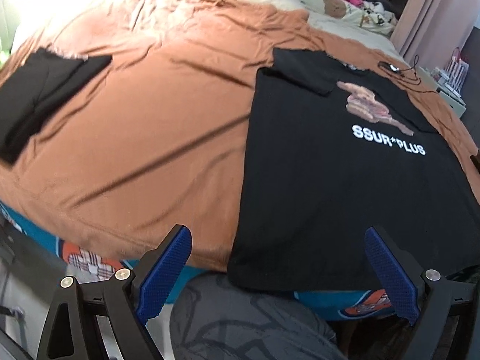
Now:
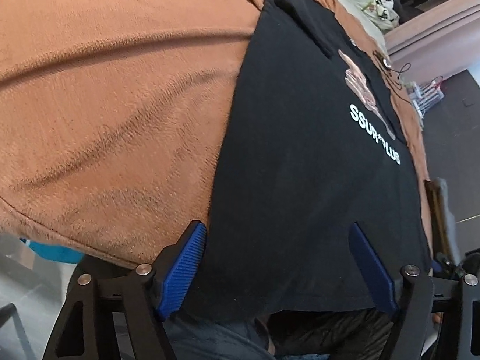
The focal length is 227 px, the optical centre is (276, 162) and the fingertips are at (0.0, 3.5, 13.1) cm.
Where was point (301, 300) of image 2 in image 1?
[326, 278]
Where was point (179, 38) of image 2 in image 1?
[200, 139]
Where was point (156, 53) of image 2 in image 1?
[188, 154]
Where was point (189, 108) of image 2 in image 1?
[214, 182]
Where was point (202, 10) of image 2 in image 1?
[210, 112]
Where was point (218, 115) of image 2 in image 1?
[235, 182]
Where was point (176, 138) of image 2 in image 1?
[209, 201]
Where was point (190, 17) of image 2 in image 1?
[204, 120]
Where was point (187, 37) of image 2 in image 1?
[205, 137]
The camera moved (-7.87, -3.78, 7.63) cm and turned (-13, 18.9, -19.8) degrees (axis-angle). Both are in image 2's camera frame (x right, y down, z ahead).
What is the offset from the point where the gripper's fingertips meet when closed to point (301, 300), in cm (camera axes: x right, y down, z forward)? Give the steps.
In image 1: (326, 278)
Lens distortion: large, but it has little effect on this depth
With the camera's turn undone = (326, 278) rotated by (13, -18.9, 19.8) degrees = (220, 217)
Shift in y = 217 - 300 = -83 px
Pixels from centre = 217 - 162 = 55 px
Depth = (focal length · move down - pixels from centre · move ahead) / shift = (227 · (-3.78) - 55 · 7.63) / (-83) = (-858.06 - 419.65) / (-83) = -1277.71 / (-83) = 15.4 cm
Right of the camera ≈ 2.0 cm
Down from the camera ≈ 10.8 cm
From the fingertips = (right, down, depth) - fingertips = (2.0, 10.8, 15.4) - (0.0, 3.5, 13.1) = (2.0, 7.3, 2.3) cm
Between the fingers? no
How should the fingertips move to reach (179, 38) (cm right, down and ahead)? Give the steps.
In image 1: (200, 139)
Lens distortion: too large to triangulate
Estimated depth ≈ 14.6 cm
Right of the camera ≈ -7.5 cm
Down from the camera ≈ -9.6 cm
From the fingertips = (right, down, depth) - fingertips = (-7.5, -9.6, 14.6) - (0.0, 3.5, 13.1) = (-7.5, -13.1, 1.5) cm
Between the fingers? no
